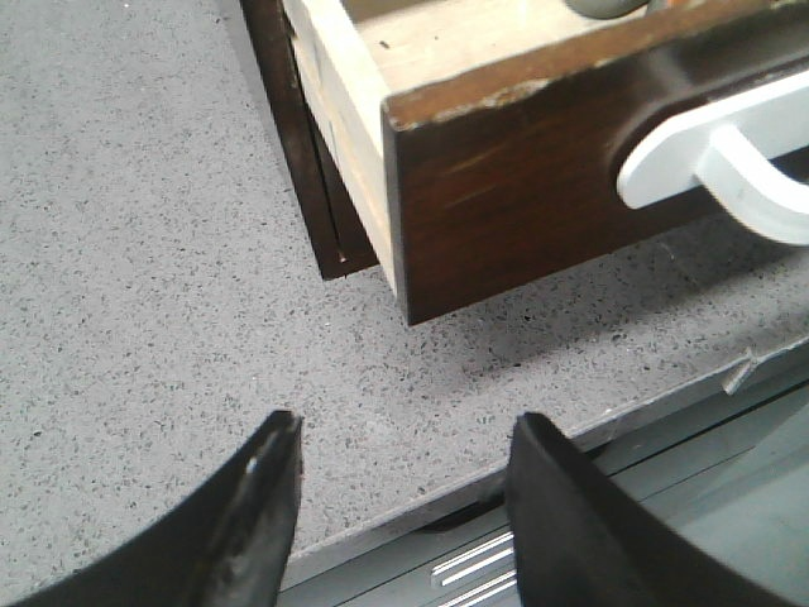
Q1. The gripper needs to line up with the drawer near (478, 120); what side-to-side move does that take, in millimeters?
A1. right: 14

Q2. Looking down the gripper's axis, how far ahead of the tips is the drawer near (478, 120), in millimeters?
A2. 23

